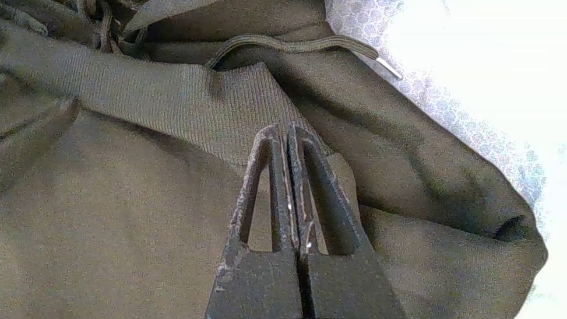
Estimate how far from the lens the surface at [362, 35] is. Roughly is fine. 23cm
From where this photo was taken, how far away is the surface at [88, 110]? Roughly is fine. 23cm
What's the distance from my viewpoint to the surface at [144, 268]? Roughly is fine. 24cm
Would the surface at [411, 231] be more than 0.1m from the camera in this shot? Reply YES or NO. YES
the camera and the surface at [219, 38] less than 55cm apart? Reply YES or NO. YES
